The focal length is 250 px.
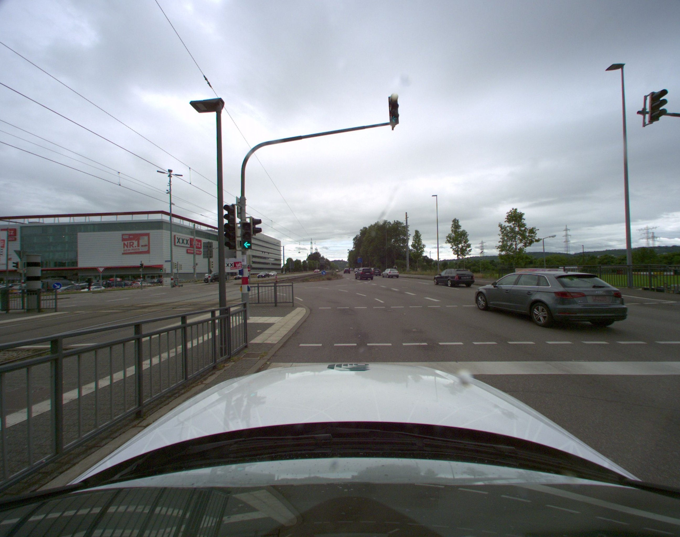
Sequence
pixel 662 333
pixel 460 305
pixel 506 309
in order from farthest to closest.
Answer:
pixel 460 305, pixel 506 309, pixel 662 333

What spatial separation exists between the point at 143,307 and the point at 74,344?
6607 millimetres

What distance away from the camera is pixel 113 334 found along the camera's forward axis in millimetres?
6449

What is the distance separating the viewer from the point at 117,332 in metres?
6.73

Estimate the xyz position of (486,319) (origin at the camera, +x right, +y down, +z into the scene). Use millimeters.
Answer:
(4212, 1529, 7560)

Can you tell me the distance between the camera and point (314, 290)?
18.3 meters

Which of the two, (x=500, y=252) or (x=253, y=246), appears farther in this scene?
(x=500, y=252)

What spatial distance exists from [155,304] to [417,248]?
40995 mm

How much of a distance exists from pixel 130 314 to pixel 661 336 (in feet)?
50.4

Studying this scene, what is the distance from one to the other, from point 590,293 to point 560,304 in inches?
22.5

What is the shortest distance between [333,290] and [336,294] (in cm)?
262

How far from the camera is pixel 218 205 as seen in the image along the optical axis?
14.9 feet

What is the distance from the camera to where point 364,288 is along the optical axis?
19509 millimetres

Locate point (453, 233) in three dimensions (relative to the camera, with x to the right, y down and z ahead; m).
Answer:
(15.18, -4.60, 35.65)

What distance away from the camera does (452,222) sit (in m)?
35.5

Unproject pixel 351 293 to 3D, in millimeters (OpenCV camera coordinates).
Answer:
(417, 1655, 15899)

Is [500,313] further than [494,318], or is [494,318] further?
[500,313]

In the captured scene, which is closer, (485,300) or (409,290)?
(485,300)

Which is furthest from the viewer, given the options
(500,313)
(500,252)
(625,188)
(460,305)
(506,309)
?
(500,252)

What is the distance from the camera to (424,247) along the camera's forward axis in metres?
47.2

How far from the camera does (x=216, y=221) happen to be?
4.47 metres

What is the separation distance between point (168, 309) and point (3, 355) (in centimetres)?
590

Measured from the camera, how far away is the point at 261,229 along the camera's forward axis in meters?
7.98
